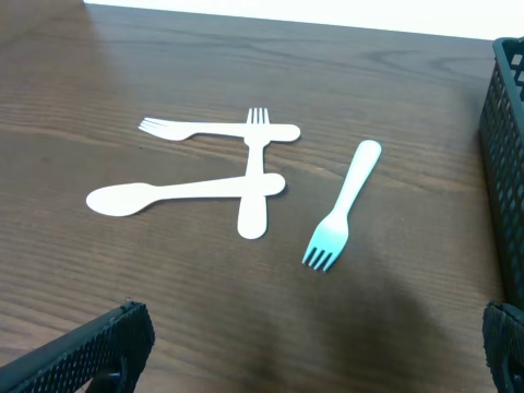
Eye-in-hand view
If a reach ended at the teal fork seen at (337, 213) instead of the white spoon seen at (126, 201), which way must the arm go to fix it, left or right?
A: left
B: right
Answer: A
Which edge of the photo, right or left, is the white spoon seen at (126, 201) farther from?
A: right
B: left
Answer: A
